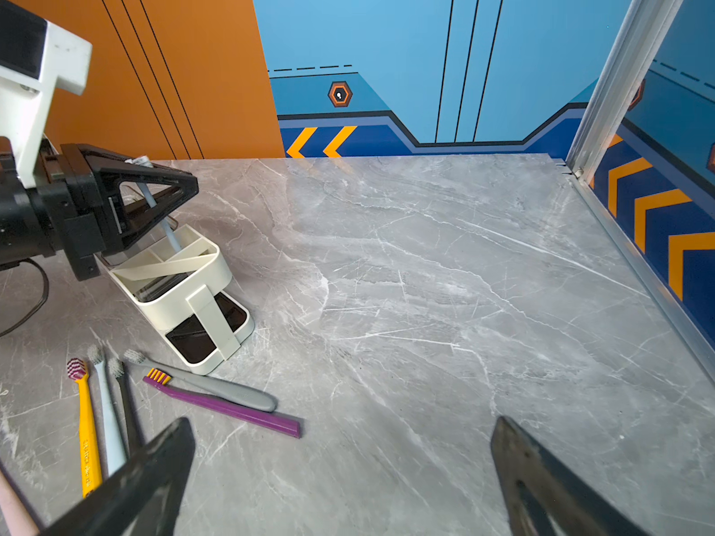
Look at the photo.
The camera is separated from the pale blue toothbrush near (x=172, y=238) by 29 centimetres.
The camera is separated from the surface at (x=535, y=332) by 34 centimetres.
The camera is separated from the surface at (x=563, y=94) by 54 centimetres.
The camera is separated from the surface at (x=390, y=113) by 59 centimetres.
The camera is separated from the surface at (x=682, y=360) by 31 centimetres.
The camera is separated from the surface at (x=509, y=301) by 36 centimetres.
